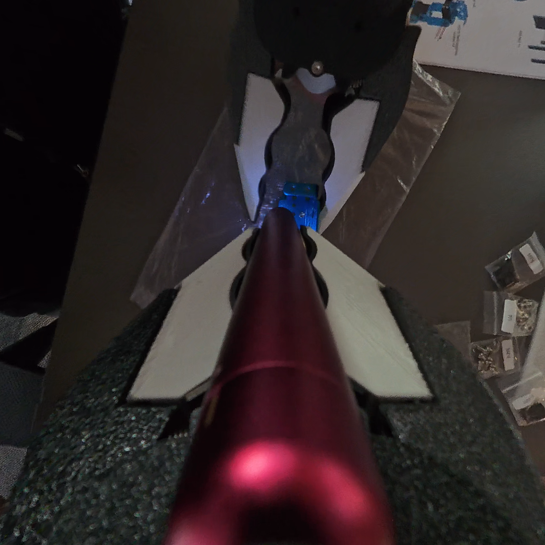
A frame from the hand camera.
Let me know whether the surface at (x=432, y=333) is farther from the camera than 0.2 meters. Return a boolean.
false
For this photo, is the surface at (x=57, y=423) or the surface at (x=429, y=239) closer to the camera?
The nearer one is the surface at (x=57, y=423).
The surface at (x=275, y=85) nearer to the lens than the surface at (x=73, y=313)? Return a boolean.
true
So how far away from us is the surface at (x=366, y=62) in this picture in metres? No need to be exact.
Roughly 0.14 meters.
